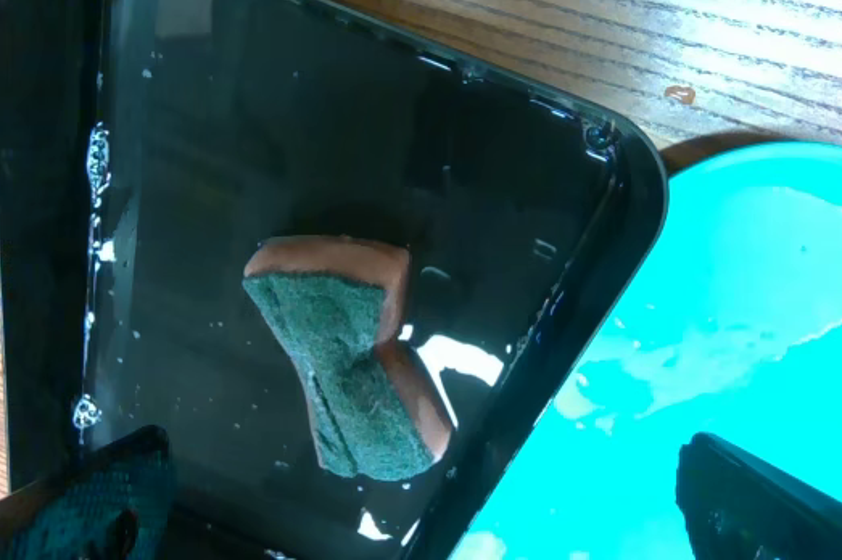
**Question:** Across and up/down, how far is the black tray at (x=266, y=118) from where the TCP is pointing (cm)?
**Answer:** left 5.3 and up 4.1

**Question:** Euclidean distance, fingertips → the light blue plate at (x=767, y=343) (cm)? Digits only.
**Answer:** 13.8

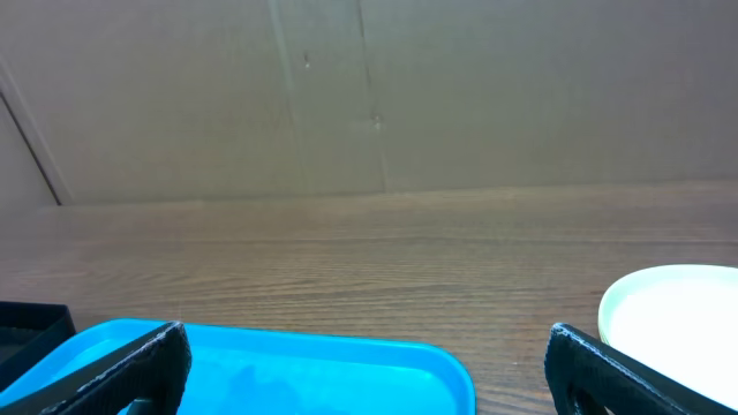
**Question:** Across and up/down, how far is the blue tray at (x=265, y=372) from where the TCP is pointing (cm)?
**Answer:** left 8.9 and down 20.0

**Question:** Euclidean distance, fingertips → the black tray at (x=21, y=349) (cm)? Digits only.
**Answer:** 42.5

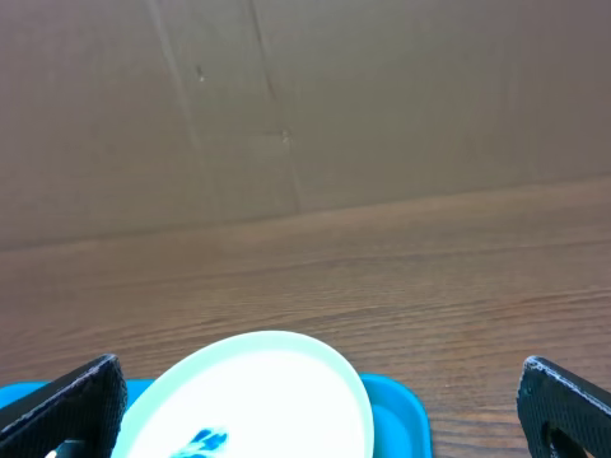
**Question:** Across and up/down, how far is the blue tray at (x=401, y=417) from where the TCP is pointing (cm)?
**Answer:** right 5.6 and down 16.8

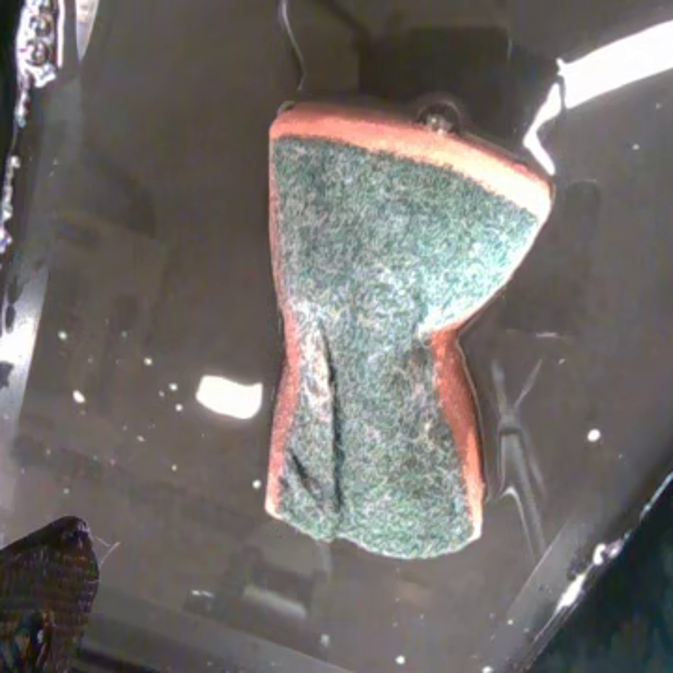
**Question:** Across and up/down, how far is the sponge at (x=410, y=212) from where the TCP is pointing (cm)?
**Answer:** right 0.5 and up 4.4

